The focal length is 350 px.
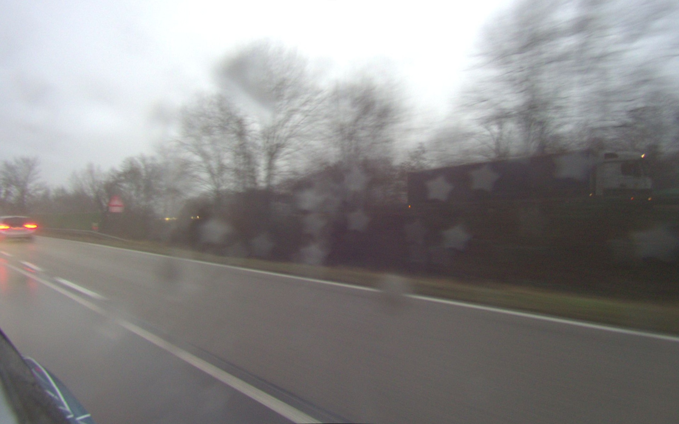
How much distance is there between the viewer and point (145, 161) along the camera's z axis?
56141 millimetres

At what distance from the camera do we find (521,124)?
1245cm

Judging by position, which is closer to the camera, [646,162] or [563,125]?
[646,162]

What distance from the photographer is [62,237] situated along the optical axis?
25470mm

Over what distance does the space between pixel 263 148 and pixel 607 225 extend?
26.3 metres

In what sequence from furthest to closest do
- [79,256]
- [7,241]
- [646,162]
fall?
1. [7,241]
2. [79,256]
3. [646,162]

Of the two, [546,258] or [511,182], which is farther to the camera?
[511,182]

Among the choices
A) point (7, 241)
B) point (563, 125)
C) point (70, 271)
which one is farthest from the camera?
point (7, 241)

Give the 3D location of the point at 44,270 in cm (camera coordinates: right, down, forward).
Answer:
(-817, 164, 995)

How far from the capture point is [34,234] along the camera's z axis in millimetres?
20220

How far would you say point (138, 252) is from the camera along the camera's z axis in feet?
48.8

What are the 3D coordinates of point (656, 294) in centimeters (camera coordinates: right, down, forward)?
(672, 170, 736)

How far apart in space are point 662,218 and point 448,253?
16.1 ft

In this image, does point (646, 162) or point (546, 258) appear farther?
point (546, 258)

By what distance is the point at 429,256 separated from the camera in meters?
10.9

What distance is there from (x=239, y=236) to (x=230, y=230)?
1940mm

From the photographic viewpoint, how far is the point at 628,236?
8.04 metres

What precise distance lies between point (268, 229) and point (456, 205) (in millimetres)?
8840

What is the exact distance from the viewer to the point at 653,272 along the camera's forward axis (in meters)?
7.76

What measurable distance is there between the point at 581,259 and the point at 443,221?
3.69 metres

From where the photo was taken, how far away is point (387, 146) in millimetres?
12741

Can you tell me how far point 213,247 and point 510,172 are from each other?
1379 centimetres

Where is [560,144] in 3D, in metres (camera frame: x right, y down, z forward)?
(6.28, -1.79, 9.79)
